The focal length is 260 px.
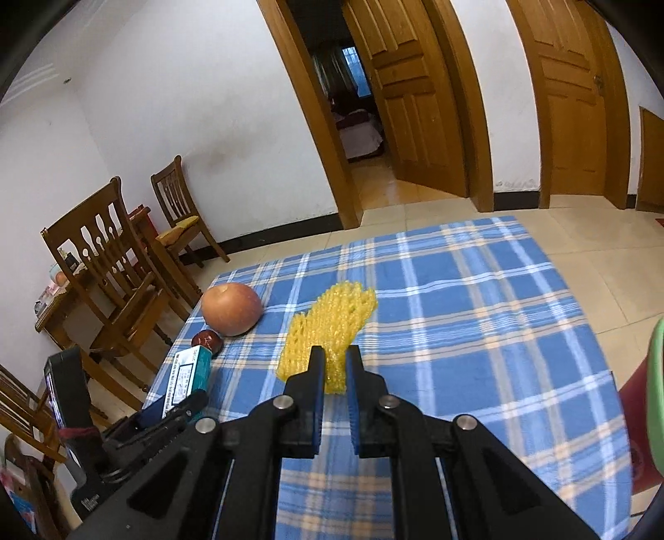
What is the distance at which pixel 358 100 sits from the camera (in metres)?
3.02

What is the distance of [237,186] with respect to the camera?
5.045 ft

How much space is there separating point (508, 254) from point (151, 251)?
55.82 inches

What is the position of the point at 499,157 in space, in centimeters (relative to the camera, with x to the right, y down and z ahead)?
(93.4, -74.0, 106.6)

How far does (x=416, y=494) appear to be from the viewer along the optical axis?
0.04 metres

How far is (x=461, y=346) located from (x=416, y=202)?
1.67 meters

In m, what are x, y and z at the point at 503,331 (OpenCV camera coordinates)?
(0.157, 0.039, 0.195)

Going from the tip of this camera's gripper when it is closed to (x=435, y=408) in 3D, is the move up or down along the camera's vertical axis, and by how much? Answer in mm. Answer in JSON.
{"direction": "down", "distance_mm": 57}

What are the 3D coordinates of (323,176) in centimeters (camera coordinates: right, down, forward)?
(-5.3, -67.0, 141.5)

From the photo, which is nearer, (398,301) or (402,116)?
(398,301)

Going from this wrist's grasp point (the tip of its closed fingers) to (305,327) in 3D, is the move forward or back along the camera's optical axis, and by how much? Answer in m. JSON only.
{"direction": "forward", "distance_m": 0.029}

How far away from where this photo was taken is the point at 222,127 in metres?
1.25

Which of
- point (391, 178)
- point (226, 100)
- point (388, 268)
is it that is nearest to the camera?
point (388, 268)

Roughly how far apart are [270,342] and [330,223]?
1440 mm

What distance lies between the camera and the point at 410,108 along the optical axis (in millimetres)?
1428

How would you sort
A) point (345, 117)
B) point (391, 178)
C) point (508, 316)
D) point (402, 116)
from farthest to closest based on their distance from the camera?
point (345, 117)
point (391, 178)
point (402, 116)
point (508, 316)

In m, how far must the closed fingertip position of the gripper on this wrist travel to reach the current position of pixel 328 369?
0.01

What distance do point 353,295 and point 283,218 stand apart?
1.63 meters

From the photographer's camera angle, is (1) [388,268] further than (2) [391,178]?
No

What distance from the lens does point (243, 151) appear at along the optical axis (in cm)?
136.4

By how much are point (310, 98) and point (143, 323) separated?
53.21 inches

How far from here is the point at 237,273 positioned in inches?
17.66

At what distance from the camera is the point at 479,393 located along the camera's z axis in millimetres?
166

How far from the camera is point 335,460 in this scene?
0.545 ft

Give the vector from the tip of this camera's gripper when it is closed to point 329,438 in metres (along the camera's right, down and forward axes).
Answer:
(-0.004, 0.085, 0.052)

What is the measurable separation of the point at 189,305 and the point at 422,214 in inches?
60.49

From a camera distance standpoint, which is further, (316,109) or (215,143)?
(215,143)
